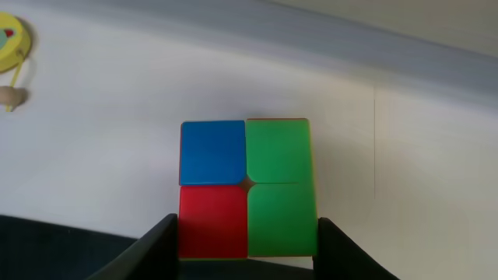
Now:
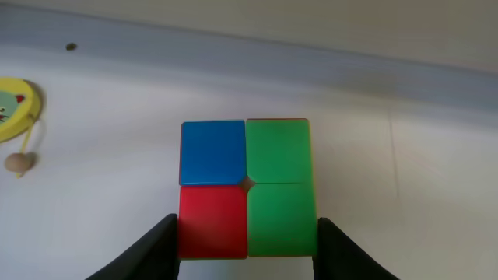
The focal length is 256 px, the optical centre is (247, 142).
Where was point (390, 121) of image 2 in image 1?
[374, 91]
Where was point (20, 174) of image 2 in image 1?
[11, 108]
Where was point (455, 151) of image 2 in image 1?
[430, 123]
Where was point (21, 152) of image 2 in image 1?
[11, 86]
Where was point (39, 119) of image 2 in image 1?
[29, 57]
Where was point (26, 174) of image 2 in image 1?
[17, 109]
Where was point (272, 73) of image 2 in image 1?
[267, 34]
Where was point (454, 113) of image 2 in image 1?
[433, 89]
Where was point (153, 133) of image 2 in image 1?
[146, 81]
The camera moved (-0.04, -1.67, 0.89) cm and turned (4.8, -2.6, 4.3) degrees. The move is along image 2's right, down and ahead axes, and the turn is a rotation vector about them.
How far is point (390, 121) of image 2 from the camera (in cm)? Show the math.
Match in image 1: (374, 91)
Lens distortion: small
Without the rotation = (374, 91) rotated by (-4.8, 2.6, -4.3) degrees = (383, 102)
Parallax in y = 102 - 121 = -19 px
Pixels from centre = 102 - 142 = -40 px
Depth = (focal length * move down - pixels from centre * move ahead) / parallax = (256 * (-1.67) - (-40) * 0.89) / (-19) = (-427.52 - (-35.6)) / (-19) = -391.92 / (-19) = 20.6 cm
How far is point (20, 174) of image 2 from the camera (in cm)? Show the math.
Match in image 1: (11, 108)
Lens distortion: small
Without the rotation = (11, 108) rotated by (-4.8, 2.6, -4.3) degrees = (32, 147)
Parallax in y = 147 - 174 = -27 px
Pixels from centre = 147 - 142 = 5 px
Depth = (focal length * move down - pixels from centre * move ahead) / parallax = (256 * (-1.67) - 5 * 0.89) / (-27) = (-427.52 - 4.45) / (-27) = -431.97 / (-27) = 16.0 cm
